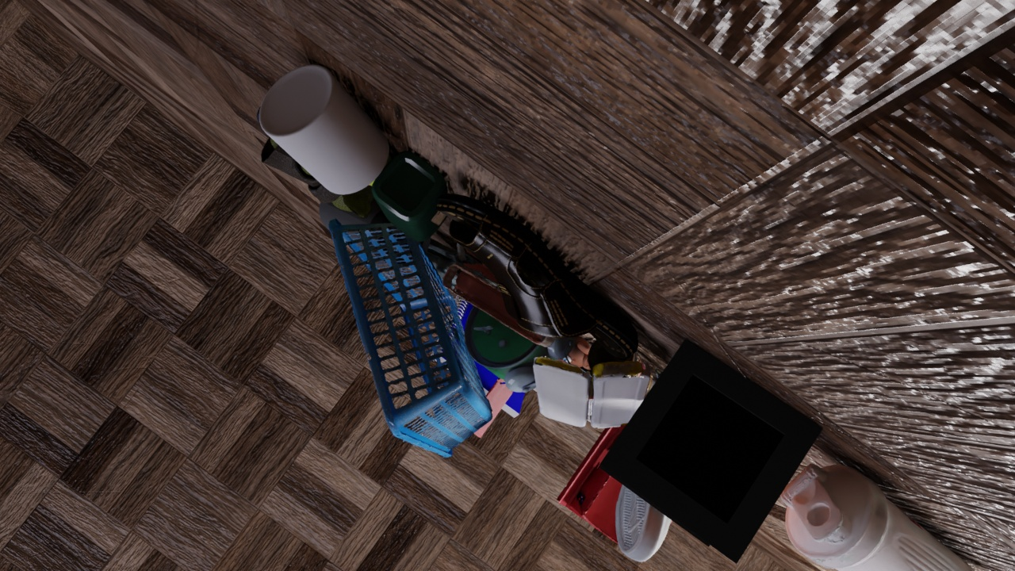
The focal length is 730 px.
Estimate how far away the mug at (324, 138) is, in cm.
68.7
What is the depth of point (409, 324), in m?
0.89
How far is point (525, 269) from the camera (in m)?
0.69
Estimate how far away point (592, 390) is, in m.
0.83
